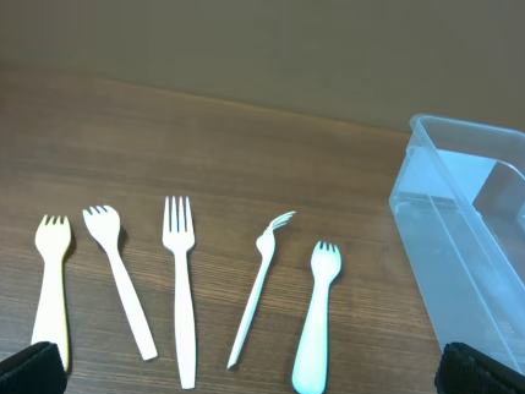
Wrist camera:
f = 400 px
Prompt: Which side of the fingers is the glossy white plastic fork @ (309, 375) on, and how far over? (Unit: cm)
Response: 3.7 cm right

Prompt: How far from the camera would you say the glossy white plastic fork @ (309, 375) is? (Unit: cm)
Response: 25.9 cm

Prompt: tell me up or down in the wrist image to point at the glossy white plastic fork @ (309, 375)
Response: down

